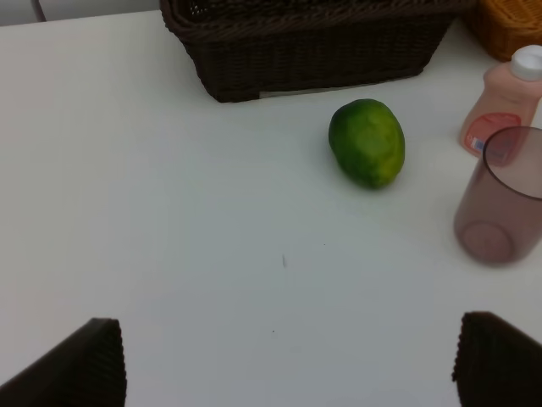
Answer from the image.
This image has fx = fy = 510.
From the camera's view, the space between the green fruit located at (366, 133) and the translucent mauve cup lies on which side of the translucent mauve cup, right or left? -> Left.
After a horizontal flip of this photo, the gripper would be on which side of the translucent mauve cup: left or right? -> Right.
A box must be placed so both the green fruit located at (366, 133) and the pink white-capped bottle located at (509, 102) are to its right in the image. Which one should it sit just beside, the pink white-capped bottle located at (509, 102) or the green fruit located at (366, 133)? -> The green fruit.
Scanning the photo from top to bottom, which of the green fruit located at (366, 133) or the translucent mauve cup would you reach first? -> The green fruit.
